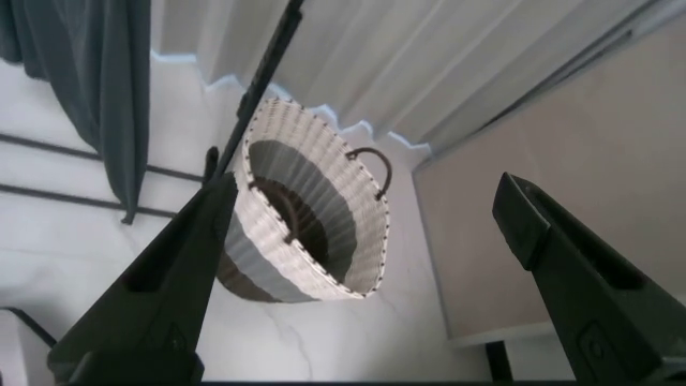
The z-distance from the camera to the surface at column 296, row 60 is 132 centimetres.
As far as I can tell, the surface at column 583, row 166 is 111 centimetres from the camera.
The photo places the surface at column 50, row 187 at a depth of 91 centimetres.
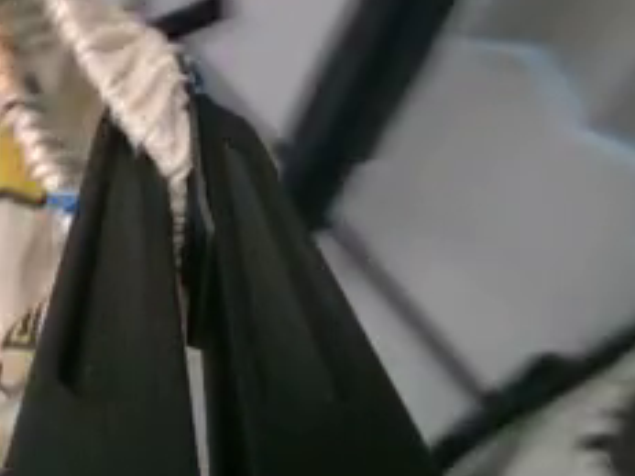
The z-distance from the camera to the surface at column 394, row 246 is 131 centimetres.
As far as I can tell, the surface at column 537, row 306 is 134 centimetres from the camera.
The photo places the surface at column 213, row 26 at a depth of 140 centimetres.
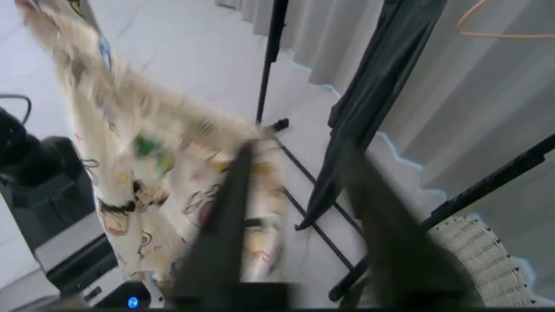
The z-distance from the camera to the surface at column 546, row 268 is 109 centimetres.
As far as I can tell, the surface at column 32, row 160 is 50 centimetres from the camera.
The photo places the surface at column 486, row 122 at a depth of 101 centimetres.
